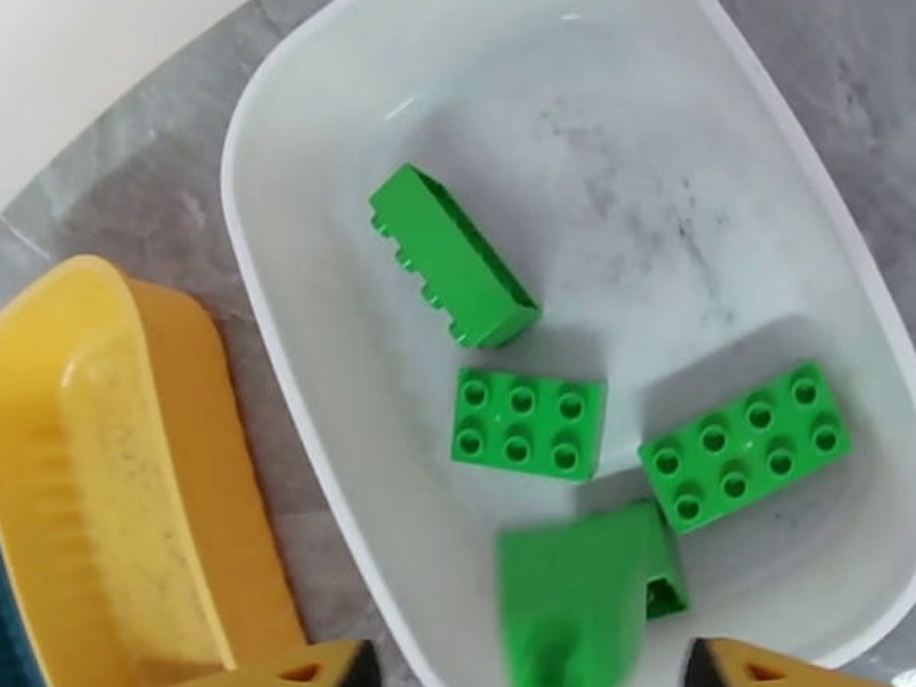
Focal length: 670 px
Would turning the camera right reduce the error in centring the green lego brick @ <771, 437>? yes
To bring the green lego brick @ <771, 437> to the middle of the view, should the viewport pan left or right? right
